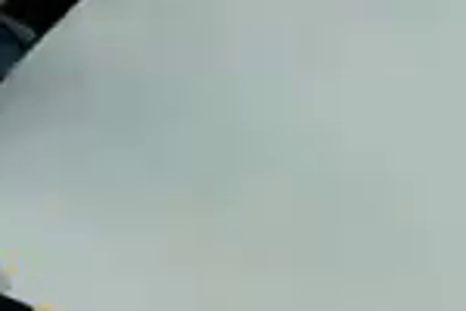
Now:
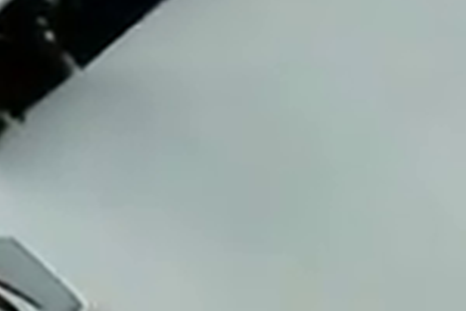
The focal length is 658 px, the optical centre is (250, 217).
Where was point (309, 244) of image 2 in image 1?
[230, 205]
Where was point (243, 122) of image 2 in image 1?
[168, 95]
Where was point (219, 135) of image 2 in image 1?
[145, 110]
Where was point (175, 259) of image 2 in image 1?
[105, 236]
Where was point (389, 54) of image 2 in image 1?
[307, 10]
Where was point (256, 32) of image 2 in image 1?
[181, 6]
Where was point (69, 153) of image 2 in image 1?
[9, 147]
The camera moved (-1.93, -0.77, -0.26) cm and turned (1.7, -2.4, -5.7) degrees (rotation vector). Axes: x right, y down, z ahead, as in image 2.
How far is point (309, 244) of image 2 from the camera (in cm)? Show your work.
In image 1: (230, 205)
Lens distortion: small
Without the rotation = (230, 205) rotated by (-1.7, 2.4, 5.7) degrees = (258, 224)
Shift in x = 258 - 309 = -51 px
Pixels from centre = 258 - 250 = 8 px
Depth = (focal length * move right - pixels from centre * move ahead) / shift = (658 * (-1.93) - 8 * (-0.26)) / (-51) = (-1269.94 - (-2.08)) / (-51) = -1267.86 / (-51) = 24.9 cm
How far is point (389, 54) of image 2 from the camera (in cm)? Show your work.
In image 1: (307, 10)
Lens distortion: too large to triangulate
Depth ≈ 32.3 cm
